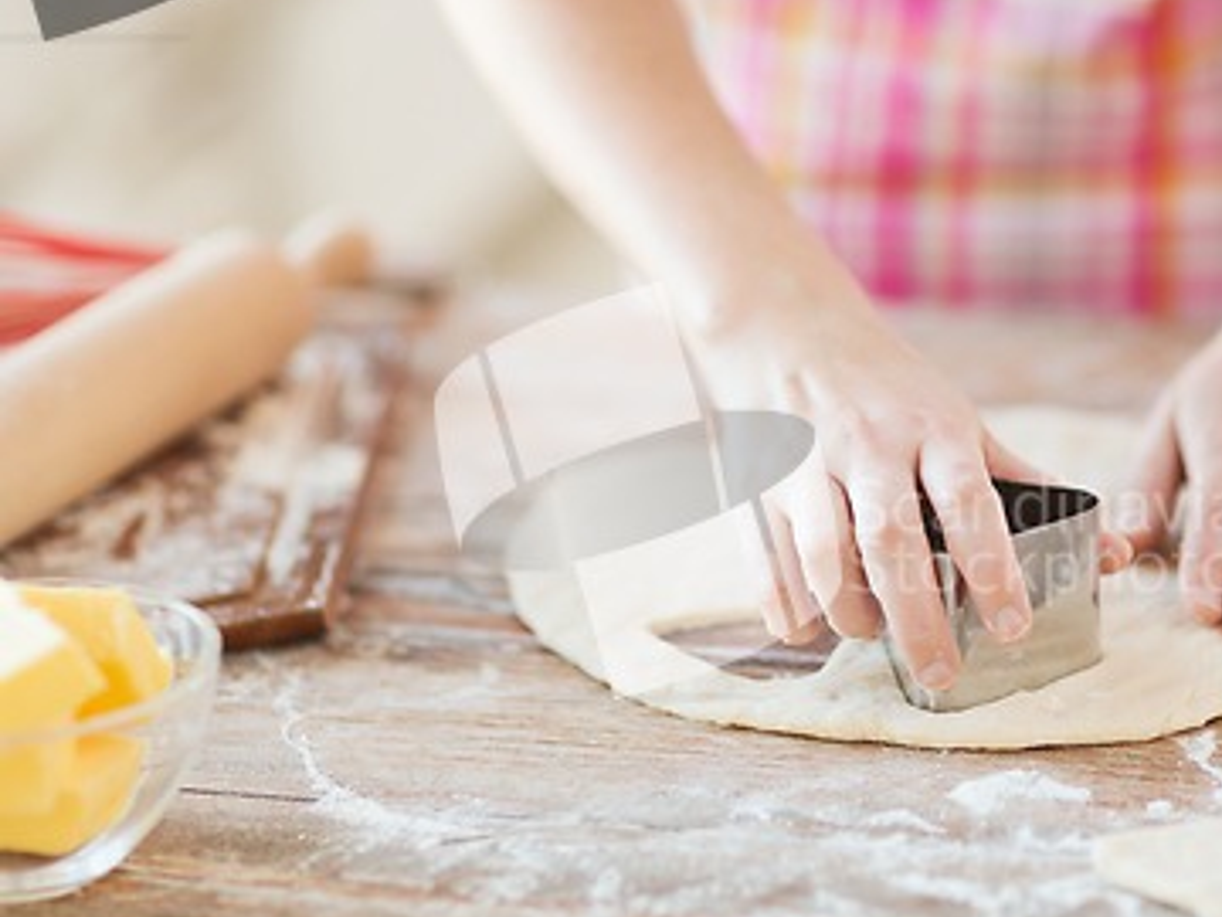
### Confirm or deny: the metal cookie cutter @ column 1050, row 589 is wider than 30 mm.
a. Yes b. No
a. Yes

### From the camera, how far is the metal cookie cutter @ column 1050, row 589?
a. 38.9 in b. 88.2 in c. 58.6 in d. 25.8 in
a. 38.9 in

